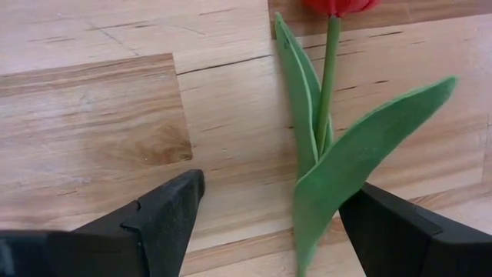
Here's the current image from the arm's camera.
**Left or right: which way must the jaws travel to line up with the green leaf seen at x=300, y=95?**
right

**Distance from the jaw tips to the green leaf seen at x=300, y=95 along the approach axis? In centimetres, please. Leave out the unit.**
0.5

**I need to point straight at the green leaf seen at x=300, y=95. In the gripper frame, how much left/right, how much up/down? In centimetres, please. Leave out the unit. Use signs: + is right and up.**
1.1, 3.8

